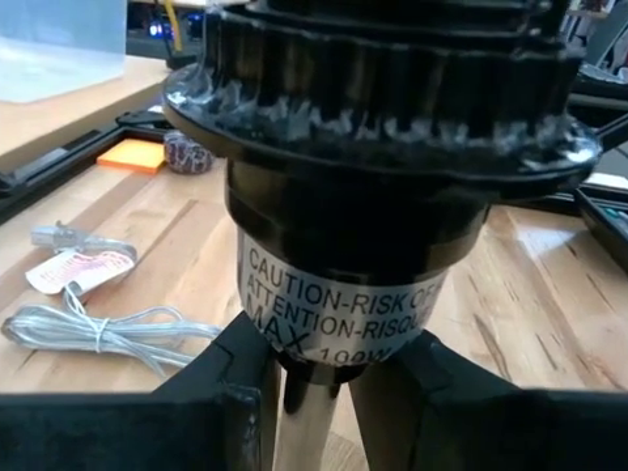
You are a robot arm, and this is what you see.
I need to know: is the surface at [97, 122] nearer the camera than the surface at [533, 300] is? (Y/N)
N.
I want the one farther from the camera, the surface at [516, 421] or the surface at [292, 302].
surface at [292, 302]
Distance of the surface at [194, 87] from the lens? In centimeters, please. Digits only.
5.9
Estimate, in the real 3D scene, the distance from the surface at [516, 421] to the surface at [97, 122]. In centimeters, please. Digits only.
48.4
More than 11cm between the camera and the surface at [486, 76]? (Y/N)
N.
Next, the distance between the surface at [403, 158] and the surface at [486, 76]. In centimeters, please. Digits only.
1.3
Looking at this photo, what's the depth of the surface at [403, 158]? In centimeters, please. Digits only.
4.9
